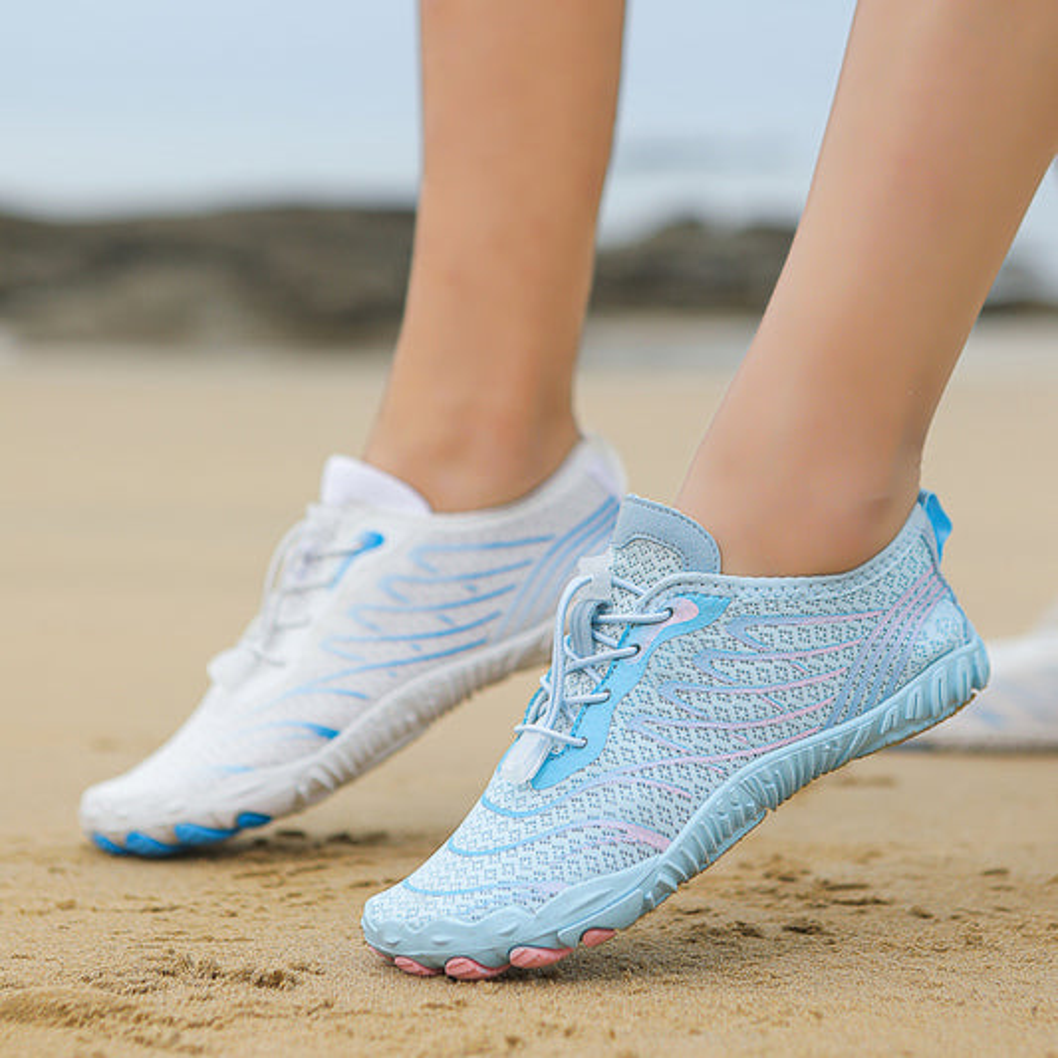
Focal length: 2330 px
<question>depth of the segmented toe sole @ <483, 971>
In centimetres, please. Round it. Format: JSON</question>
<answer>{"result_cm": 79}</answer>
<question>How far do you reckon the white shoelace @ <578, 660> is from the segmented toe sole @ <483, 971>? In centimetres, please. Round it. Format: JSON</question>
<answer>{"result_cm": 12}</answer>
